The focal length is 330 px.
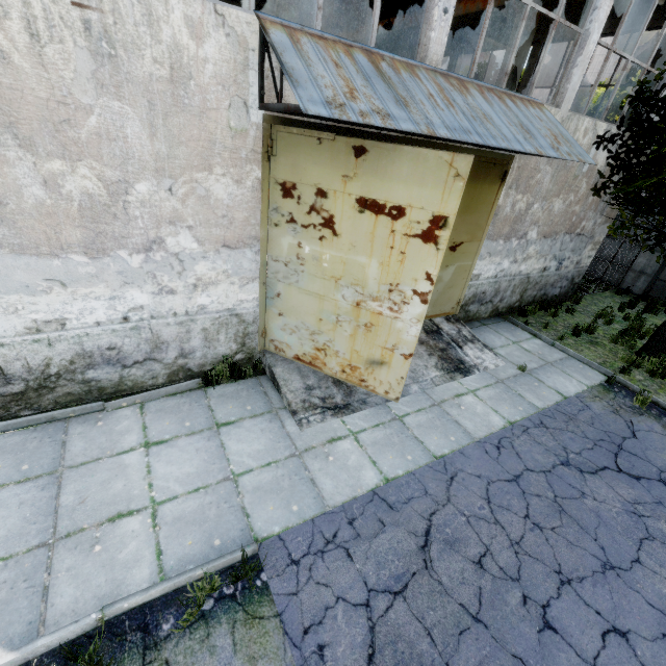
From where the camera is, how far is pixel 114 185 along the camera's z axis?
423 cm

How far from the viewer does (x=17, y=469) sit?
4.36 m

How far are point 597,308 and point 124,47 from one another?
15163mm

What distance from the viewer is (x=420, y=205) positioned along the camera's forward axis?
4316 millimetres

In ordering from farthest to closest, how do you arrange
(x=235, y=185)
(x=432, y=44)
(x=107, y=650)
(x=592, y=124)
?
(x=592, y=124) → (x=432, y=44) → (x=235, y=185) → (x=107, y=650)

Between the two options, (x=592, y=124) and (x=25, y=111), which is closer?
(x=25, y=111)

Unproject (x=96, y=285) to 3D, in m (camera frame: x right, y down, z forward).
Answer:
(-3.34, -0.67, 4.70)

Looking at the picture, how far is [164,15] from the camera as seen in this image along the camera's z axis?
370cm

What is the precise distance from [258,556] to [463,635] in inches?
91.7

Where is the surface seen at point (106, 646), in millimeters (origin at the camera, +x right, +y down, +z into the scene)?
(-2080, 2884, 3061)

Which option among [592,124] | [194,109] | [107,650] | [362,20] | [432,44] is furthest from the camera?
[362,20]

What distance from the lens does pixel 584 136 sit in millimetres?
8234

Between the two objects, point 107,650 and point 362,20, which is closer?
point 107,650

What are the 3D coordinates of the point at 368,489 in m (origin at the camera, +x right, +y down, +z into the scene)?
(0.52, 2.25, 4.78)

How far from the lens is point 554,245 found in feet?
33.1

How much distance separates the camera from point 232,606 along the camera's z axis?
3.43 m

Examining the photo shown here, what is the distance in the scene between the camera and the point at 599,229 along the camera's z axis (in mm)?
11000

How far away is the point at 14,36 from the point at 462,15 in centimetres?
1332

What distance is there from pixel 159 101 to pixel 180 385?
4209 millimetres

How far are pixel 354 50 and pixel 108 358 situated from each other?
5.81 metres

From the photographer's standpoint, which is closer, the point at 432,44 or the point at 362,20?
the point at 432,44

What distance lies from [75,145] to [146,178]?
751mm

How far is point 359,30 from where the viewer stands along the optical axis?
15586 mm
